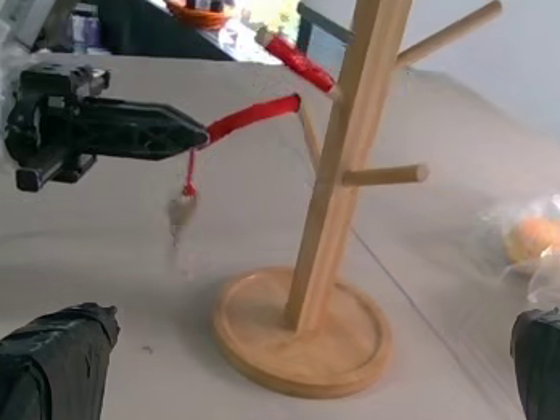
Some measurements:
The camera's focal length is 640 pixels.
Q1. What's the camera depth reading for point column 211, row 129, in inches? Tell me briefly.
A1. Somewhere near 14.4 inches.

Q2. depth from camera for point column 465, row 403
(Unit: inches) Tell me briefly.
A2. It's roughly 16.0 inches from the lens.

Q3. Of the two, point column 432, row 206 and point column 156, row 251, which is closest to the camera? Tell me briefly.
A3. It looks like point column 156, row 251 is nearer.

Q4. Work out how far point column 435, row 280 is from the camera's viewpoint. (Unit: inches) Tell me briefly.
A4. It's about 20.7 inches away.

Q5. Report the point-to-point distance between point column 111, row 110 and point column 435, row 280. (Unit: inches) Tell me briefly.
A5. Best guess: 11.8 inches.

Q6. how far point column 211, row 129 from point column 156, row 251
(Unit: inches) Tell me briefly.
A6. Just about 6.1 inches.

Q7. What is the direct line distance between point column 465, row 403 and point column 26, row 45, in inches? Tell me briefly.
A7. The distance is about 13.5 inches.

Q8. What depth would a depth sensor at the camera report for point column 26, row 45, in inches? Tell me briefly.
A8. The depth is 13.8 inches.

